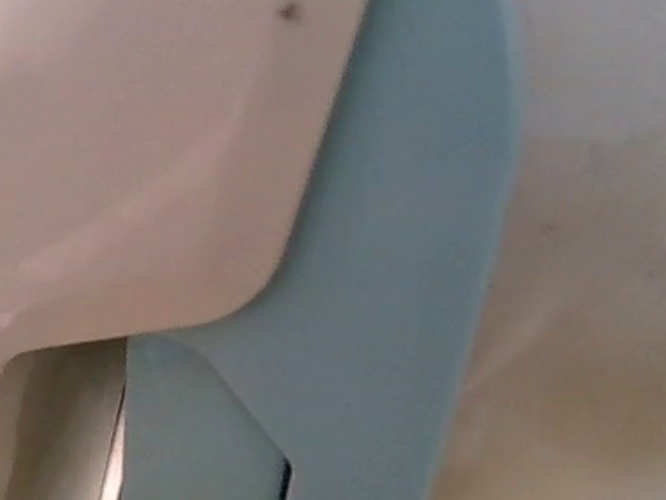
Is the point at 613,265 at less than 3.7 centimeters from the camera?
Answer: no
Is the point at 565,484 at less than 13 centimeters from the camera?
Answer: yes
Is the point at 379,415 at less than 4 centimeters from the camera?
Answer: no
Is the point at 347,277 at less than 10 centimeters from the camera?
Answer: yes
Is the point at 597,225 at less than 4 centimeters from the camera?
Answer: no
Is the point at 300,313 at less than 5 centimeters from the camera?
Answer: no
